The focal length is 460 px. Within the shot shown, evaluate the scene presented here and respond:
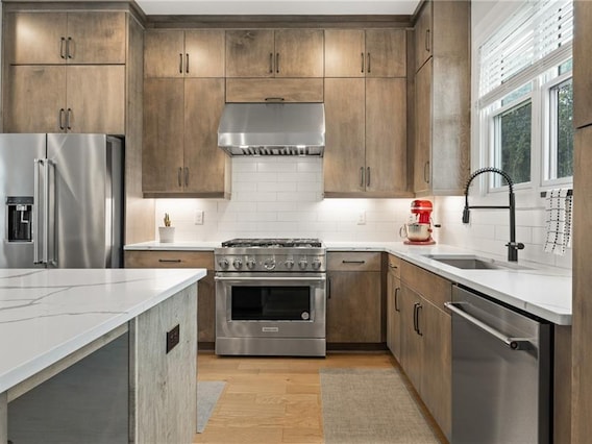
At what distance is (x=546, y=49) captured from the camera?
8.32 feet

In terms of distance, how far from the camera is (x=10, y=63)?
3732mm

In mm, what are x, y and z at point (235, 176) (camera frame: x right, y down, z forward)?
(-575, -427, 4341)

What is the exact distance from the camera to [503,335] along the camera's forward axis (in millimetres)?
1515

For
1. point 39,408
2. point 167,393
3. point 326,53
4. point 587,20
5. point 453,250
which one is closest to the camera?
point 587,20

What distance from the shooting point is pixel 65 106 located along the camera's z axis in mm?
3733

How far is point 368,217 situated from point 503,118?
1.54 m

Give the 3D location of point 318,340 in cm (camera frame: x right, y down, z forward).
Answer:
(18, 94, 368)

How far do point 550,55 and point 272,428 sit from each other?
8.06ft

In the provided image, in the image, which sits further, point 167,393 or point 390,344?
point 390,344

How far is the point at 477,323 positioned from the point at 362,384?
5.24 ft

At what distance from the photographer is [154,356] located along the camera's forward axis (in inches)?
56.9

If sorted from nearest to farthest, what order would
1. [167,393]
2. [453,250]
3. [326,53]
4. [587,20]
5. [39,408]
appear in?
[587,20] < [39,408] < [167,393] < [453,250] < [326,53]

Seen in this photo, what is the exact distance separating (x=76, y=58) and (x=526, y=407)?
12.8 feet

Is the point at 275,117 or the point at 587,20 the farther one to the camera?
the point at 275,117

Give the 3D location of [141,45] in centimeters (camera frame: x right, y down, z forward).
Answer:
(-134, -153, 398)

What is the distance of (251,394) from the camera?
2.94 meters

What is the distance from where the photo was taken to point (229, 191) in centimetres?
428

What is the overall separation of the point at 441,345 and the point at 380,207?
2.21m

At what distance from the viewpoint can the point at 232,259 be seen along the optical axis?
3.67 meters

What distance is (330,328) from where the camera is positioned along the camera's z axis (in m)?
3.76

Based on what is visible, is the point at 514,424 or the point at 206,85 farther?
the point at 206,85

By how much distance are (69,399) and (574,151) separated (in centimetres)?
152
